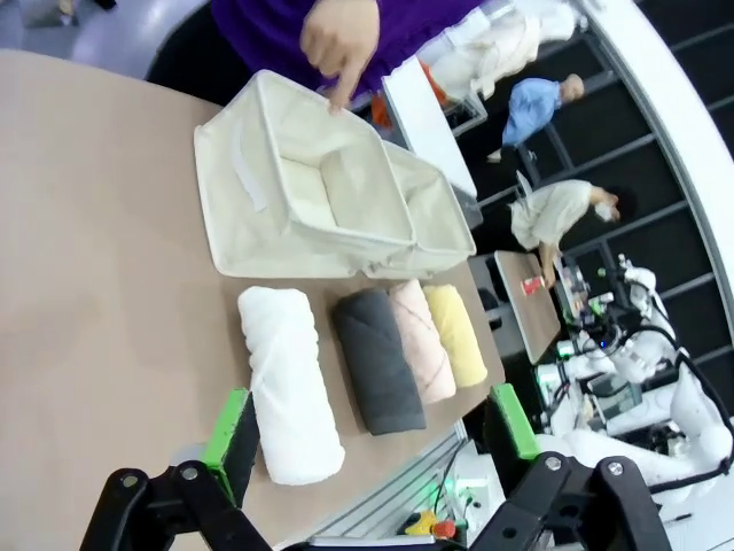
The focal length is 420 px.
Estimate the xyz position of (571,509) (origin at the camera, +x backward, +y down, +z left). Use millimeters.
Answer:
(-93, 62, -57)

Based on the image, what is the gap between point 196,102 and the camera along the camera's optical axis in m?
0.533

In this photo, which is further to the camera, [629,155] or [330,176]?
[629,155]

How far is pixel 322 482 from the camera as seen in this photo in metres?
0.476

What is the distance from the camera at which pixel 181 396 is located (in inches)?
14.79

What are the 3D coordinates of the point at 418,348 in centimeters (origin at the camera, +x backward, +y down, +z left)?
(-69.2, 11.1, -8.8)

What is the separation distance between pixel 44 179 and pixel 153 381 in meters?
0.231

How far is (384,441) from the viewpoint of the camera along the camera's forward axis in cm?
60.3

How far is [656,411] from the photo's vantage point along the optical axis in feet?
10.826

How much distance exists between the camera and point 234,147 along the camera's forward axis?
45.9 cm

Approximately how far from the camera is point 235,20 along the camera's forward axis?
62.2 cm

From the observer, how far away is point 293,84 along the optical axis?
49.8 centimetres

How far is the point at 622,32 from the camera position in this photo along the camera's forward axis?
3441mm

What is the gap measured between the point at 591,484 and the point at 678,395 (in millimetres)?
1039

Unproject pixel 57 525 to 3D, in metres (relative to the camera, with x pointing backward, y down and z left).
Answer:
(-0.225, 0.196, 0.248)

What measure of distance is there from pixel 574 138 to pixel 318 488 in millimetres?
4749

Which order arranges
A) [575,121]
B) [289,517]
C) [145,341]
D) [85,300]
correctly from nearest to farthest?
[85,300] < [145,341] < [289,517] < [575,121]

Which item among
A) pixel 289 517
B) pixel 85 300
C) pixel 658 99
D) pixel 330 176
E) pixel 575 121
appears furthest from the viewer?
pixel 575 121

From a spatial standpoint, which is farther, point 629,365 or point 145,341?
point 629,365

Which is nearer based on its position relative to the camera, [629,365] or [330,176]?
[330,176]

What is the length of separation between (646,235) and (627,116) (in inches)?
52.86

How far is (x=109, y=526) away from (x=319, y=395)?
1.197 feet

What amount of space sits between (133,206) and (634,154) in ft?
15.462
